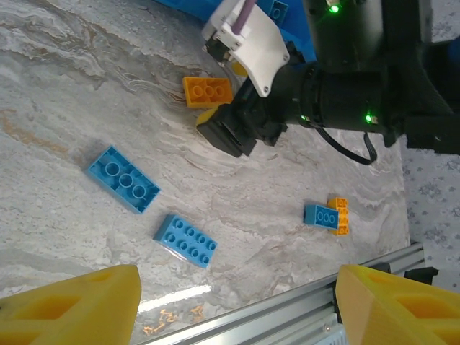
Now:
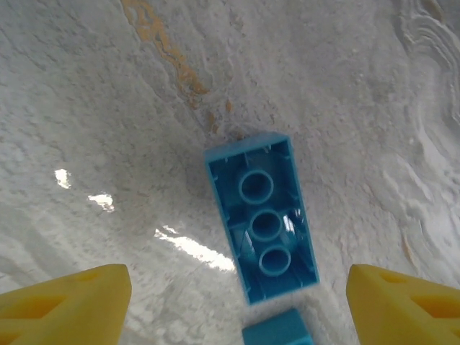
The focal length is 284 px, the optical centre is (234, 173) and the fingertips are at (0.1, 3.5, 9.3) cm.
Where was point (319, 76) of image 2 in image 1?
[109, 120]
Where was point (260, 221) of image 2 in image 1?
[124, 182]
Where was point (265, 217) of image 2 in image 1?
[124, 179]
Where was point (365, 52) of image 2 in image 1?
[120, 102]
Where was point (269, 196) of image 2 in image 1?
[119, 170]
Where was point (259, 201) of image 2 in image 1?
[117, 172]
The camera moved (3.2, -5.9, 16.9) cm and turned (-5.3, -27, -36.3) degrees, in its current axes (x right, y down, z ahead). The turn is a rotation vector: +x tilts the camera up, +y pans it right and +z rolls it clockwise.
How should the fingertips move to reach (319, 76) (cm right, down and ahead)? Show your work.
Match in image 1: (109, 120)
Lens distortion: small, but the point shifts too little to triangulate reliably
Depth by eye: about 12.0 cm
Right of the camera = (x - centre x) * depth / focal length = (319 - 234) * 12.0 / 284 = 3.6 cm
Down from the camera = (y - centre y) * depth / focal length = (76 - 173) * 12.0 / 284 = -4.1 cm
Offset = (right, down, depth) - fingertips = (3.6, -4.1, 12.0) - (0.1, 3.5, 9.3) = (3.5, -7.6, 2.7) cm
Would closing now pinch that exact spot? no
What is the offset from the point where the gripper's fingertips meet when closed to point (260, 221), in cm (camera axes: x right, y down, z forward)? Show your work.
Match in image 1: (124, 182)
Lens distortion: small
Without the rotation = (124, 182) rotated by (5.3, 27, 36.3) degrees = (277, 134)
Parallax in y = 134 - 221 = -87 px
Pixels from centre = 134 - 173 = -39 px
Depth = (focal length * move down - pixels from centre * move ahead) / parallax = (284 * (-5.9) - (-39) * 16.9) / (-87) = (-1675.6 - (-659.1)) / (-87) = -1016.5 / (-87) = 11.7 cm
Right of the camera = (x - centre x) * depth / focal length = (260 - 234) * 11.7 / 284 = 1.1 cm
Down from the camera = (y - centre y) * depth / focal length = (221 - 173) * 11.7 / 284 = 2.0 cm
Offset = (right, down, depth) - fingertips = (1.1, 2.0, 11.7) - (0.1, 3.5, 9.3) = (1.0, -1.5, 2.4) cm
Would closing now pinch that exact spot? no
